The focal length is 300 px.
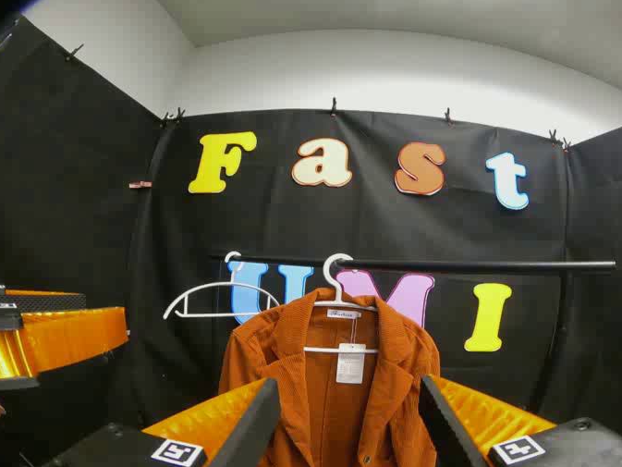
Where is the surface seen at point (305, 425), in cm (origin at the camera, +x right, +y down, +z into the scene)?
(-2.3, 39.9, 43.6)

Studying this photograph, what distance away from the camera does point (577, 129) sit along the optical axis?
48.05 inches

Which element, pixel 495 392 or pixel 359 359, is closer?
pixel 359 359

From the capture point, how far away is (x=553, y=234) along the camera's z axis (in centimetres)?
91.2

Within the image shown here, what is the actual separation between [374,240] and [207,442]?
99.1 centimetres

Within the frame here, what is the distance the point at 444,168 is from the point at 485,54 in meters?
1.475

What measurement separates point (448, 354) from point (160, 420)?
1.301 metres

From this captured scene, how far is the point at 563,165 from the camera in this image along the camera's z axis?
3.209ft

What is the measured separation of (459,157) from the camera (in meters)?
1.068

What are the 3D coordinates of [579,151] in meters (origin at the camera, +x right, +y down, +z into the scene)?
(1.280, -0.493, 0.935)

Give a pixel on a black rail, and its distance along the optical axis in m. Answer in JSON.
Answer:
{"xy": [493, 265], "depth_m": 0.323}

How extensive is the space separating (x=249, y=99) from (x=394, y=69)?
0.914 meters

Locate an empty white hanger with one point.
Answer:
(216, 300)

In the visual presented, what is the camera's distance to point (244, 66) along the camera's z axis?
1722 millimetres

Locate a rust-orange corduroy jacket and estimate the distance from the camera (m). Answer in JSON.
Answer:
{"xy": [325, 408], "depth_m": 0.475}

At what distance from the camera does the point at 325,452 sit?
440mm

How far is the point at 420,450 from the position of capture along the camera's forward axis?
1.371 feet

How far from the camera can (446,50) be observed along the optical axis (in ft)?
5.038

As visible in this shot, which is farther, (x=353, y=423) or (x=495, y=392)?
(x=495, y=392)

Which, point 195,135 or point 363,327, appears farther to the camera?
point 195,135
